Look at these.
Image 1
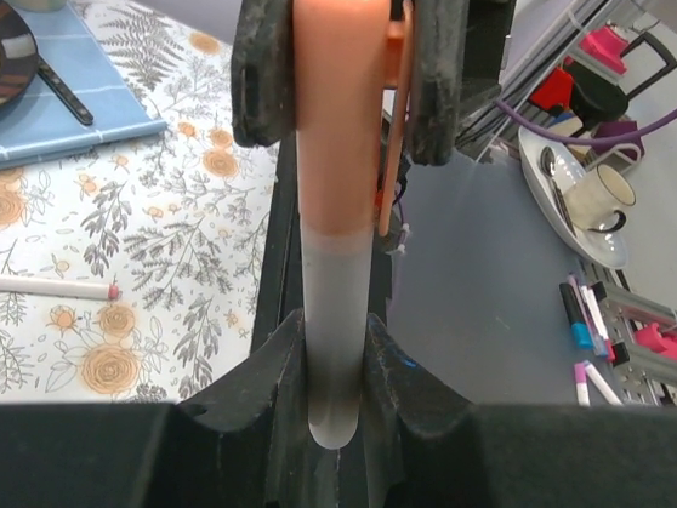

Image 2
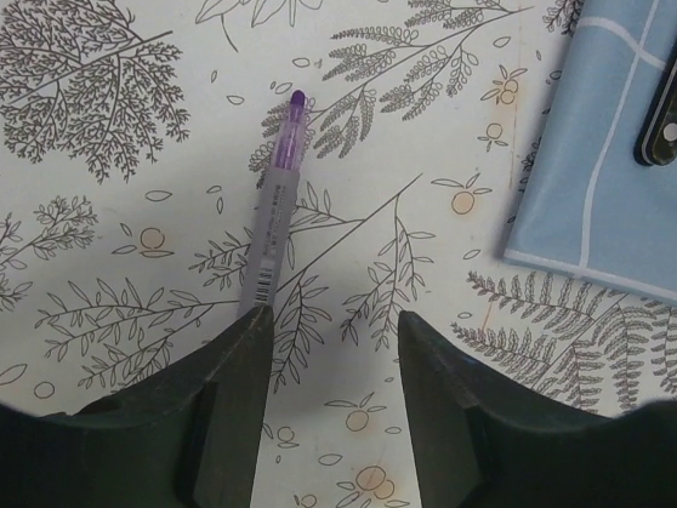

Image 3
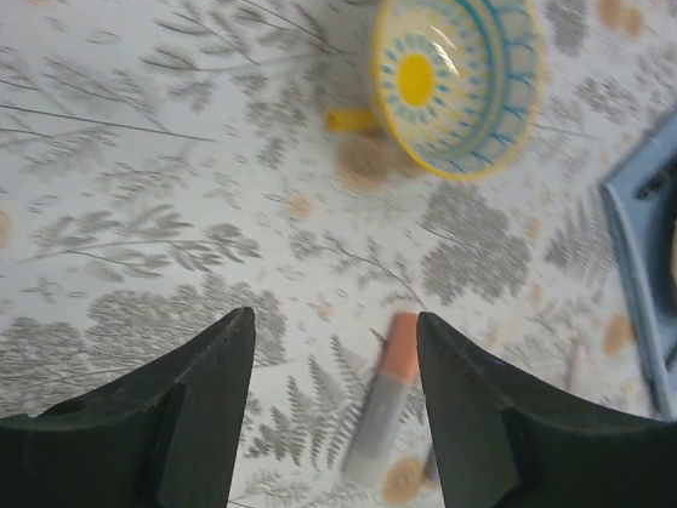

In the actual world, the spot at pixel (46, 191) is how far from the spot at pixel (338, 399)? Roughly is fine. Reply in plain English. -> The Euclidean distance from the spot at pixel (46, 191) to the spot at pixel (338, 399) measures 205 mm.
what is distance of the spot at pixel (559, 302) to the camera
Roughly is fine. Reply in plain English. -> As far as I can tell, the spot at pixel (559, 302) is 427 mm from the camera.
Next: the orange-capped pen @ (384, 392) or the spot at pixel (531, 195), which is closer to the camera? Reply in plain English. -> Comparing the orange-capped pen @ (384, 392) and the spot at pixel (531, 195), the smaller distance from the camera belongs to the orange-capped pen @ (384, 392).
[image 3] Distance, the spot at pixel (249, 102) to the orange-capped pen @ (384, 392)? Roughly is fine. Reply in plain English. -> The orange-capped pen @ (384, 392) lies at a distance from the spot at pixel (249, 102) of about 197 mm.
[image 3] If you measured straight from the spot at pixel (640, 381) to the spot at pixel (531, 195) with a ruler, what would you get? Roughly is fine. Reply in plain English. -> Measured point to point, the spot at pixel (640, 381) and the spot at pixel (531, 195) are 314 mm apart.
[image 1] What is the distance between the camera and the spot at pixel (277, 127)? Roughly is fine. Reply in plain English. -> The estimated depth of the spot at pixel (277, 127) from the camera is 72 mm.
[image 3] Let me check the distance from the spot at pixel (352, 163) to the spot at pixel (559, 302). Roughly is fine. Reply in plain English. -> Between the spot at pixel (352, 163) and the spot at pixel (559, 302), the distance is 256 mm.
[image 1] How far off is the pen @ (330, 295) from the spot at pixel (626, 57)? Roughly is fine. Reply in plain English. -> A straight line from the spot at pixel (626, 57) to the pen @ (330, 295) would be 2343 mm long.
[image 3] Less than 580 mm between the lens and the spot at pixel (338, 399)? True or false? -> true
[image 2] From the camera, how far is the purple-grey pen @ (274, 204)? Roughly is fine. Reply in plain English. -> The purple-grey pen @ (274, 204) lies at roughly 160 mm from the camera.
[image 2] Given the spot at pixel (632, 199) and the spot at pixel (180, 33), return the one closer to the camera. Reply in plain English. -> From the camera's viewpoint, the closer of the spot at pixel (632, 199) and the spot at pixel (180, 33) is the spot at pixel (180, 33).
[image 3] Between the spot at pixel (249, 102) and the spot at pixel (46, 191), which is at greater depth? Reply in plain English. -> In terms of distance to the camera, between the spot at pixel (249, 102) and the spot at pixel (46, 191) the larger belongs to the spot at pixel (249, 102).
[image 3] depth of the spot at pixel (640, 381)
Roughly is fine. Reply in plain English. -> The spot at pixel (640, 381) is at a depth of 539 mm.
